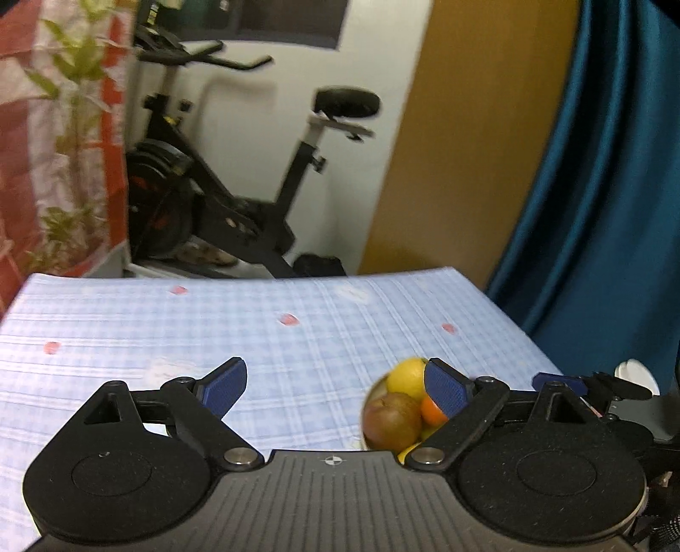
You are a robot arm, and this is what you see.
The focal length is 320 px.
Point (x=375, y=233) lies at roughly 66.7 cm from the camera.
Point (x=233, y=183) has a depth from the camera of 125.4 cm.
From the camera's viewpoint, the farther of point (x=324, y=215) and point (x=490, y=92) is point (x=324, y=215).
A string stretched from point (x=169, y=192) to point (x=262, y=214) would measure 35.2 cm.
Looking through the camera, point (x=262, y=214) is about 104.2 cm away.
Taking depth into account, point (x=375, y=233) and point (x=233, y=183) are 84.9 cm apart.
